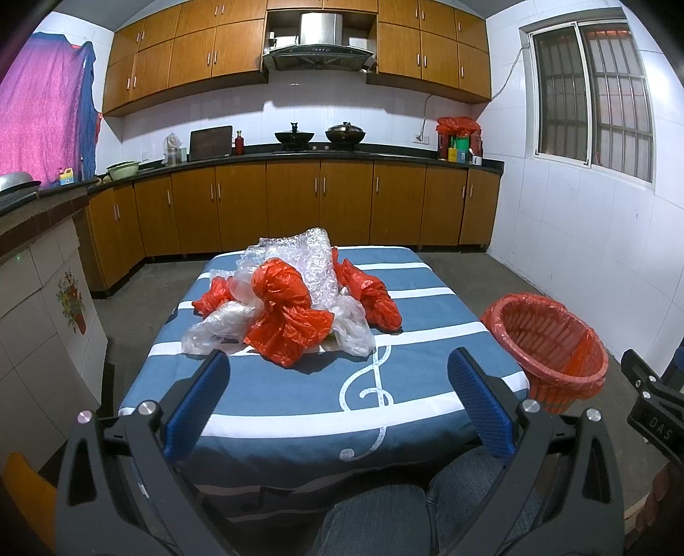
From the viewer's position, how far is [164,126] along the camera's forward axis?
1753 mm

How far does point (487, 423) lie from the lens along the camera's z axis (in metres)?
0.072

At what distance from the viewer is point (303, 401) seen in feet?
0.899

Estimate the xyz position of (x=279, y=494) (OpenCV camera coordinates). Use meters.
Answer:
(-0.082, 0.287, 0.259)

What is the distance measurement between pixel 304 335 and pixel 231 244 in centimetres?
175.9

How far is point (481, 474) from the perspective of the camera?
219 millimetres

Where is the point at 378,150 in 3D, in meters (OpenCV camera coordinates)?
(0.336, -1.176, 2.165)

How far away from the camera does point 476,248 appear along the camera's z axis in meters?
2.231

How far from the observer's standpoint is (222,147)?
1.927 m

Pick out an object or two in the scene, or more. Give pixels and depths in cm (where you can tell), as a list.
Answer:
- red mesh bin (552, 342)
- table (299, 406): 26.7 cm

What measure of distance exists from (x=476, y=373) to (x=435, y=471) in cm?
30.9

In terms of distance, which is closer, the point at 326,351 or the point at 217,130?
the point at 326,351

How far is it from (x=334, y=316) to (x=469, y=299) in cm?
135.9

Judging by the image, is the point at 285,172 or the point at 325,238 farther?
the point at 285,172

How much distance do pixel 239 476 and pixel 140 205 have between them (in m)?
2.149

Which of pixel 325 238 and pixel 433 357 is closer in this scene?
pixel 433 357

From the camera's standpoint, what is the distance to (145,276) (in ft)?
5.309

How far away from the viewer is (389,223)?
6.398 feet
